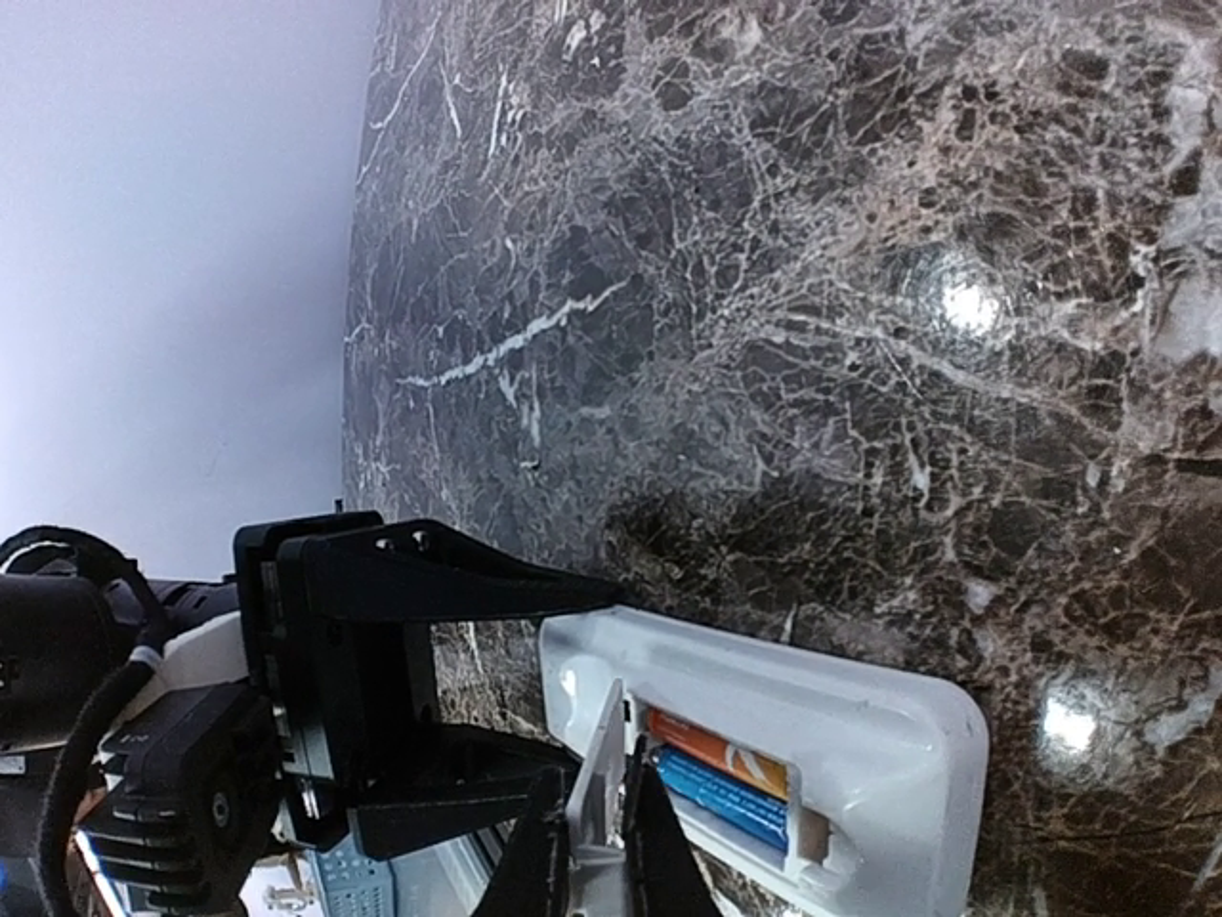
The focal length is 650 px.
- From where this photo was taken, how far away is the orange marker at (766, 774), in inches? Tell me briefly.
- Roughly 4.1 in.
